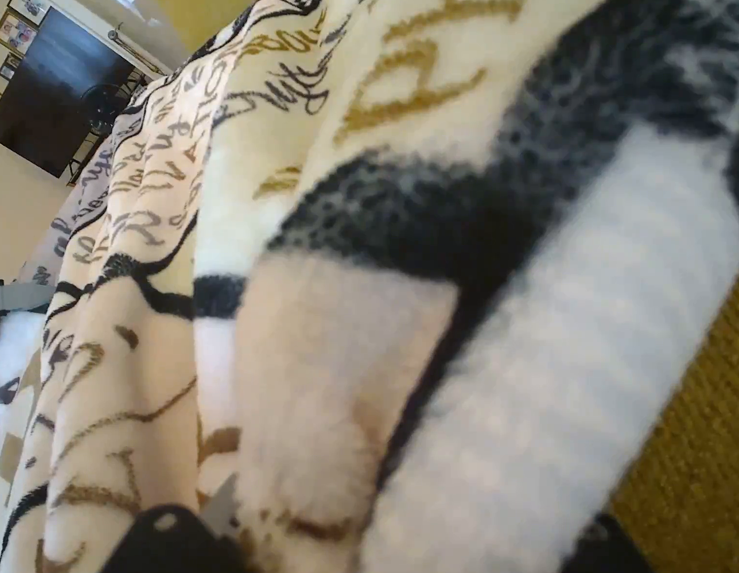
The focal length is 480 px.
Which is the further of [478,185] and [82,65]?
[82,65]

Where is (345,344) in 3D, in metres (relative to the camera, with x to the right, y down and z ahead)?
(-0.004, 0.009, 0.071)

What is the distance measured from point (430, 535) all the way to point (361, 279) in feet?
0.122

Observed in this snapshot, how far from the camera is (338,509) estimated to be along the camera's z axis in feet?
0.202

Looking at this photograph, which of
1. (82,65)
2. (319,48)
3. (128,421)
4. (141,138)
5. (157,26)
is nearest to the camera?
(128,421)

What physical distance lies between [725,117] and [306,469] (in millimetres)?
78

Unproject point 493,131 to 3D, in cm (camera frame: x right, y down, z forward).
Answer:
(1.9, -2.5, 7.4)

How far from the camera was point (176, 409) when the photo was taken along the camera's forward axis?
154 millimetres

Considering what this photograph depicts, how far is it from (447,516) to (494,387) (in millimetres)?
17

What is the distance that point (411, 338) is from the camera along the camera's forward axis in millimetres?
67

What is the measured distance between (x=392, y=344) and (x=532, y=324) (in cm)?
2.0

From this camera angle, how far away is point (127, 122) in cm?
56.8

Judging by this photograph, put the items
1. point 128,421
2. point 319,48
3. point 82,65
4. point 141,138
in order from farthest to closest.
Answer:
point 82,65 > point 141,138 > point 319,48 > point 128,421

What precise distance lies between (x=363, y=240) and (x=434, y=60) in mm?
43

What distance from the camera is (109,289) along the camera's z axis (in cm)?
20.2

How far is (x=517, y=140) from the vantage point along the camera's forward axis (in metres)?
0.071

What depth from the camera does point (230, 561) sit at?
6.4 centimetres

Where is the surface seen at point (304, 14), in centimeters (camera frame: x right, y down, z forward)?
(-4.7, -19.8, 33.3)

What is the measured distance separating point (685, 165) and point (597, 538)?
0.054m

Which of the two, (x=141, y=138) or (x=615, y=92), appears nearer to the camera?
(x=615, y=92)

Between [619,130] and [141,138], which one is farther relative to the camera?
[141,138]

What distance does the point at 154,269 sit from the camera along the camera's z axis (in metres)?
0.228

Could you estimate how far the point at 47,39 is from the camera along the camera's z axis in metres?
3.419
